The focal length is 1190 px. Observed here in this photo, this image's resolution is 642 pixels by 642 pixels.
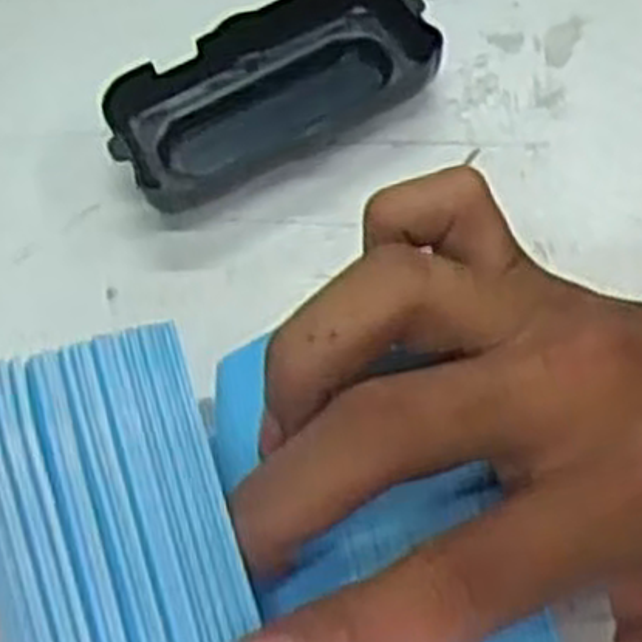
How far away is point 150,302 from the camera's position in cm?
37.6

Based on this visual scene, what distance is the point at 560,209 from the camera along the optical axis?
0.381 metres

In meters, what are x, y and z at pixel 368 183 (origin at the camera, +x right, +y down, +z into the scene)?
(0.016, -0.046, 0.394)

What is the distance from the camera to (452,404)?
228 mm

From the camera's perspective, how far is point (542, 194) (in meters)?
0.383

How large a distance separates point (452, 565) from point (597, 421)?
0.040m

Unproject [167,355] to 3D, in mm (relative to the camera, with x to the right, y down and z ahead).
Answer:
(-31, 7, 248)

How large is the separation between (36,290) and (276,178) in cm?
8.5

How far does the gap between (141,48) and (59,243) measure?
82mm

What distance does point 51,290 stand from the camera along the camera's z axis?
1.256 ft

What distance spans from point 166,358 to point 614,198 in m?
0.191

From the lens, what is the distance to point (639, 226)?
1.231 ft

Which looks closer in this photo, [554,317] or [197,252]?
[554,317]

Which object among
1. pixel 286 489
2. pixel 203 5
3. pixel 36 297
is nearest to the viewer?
pixel 286 489

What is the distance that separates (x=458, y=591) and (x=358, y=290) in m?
0.059

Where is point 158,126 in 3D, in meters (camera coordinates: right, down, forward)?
(-0.054, -0.065, 0.395)

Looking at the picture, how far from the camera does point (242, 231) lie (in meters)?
0.387

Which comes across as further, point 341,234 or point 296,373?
point 341,234

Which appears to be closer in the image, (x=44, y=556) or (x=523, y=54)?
(x=44, y=556)

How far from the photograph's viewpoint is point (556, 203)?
15.04 inches

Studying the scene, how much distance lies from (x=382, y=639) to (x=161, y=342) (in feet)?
0.247

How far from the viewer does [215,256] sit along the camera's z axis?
384mm

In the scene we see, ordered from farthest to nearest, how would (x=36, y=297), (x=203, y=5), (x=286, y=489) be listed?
(x=203, y=5) > (x=36, y=297) > (x=286, y=489)
